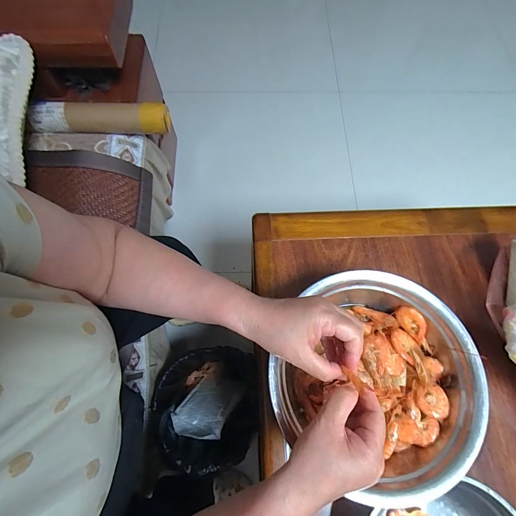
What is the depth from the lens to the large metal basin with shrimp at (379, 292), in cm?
39.0
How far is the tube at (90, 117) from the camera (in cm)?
64.2
